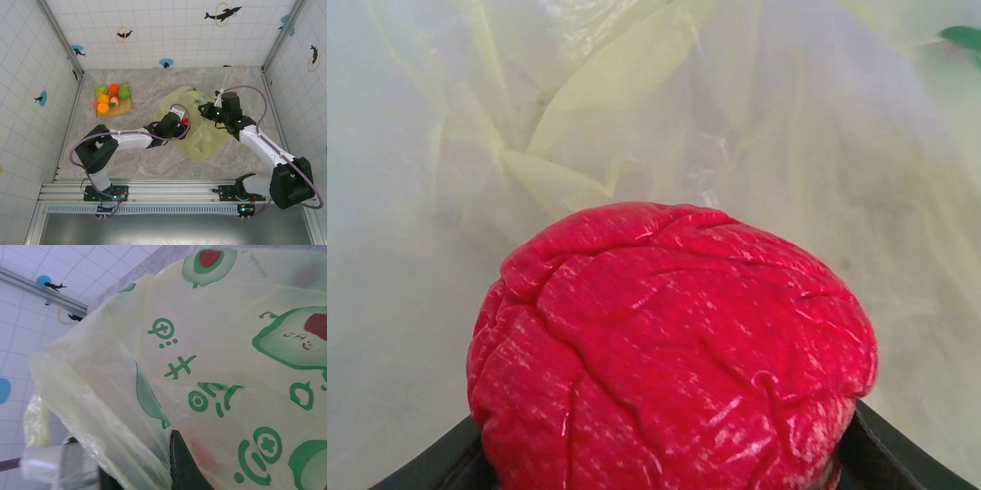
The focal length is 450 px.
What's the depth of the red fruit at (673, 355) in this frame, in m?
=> Estimated at 0.065 m.
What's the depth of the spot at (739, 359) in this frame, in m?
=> Estimated at 0.065 m.
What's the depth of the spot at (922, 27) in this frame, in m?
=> Estimated at 0.298 m.
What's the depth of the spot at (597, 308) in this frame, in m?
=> Estimated at 0.071 m.
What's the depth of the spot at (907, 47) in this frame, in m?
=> Estimated at 0.286 m.
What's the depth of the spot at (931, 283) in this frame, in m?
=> Estimated at 0.215 m.
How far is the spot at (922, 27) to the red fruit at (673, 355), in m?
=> ~0.338 m
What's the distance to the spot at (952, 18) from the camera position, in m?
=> That's 0.311 m.
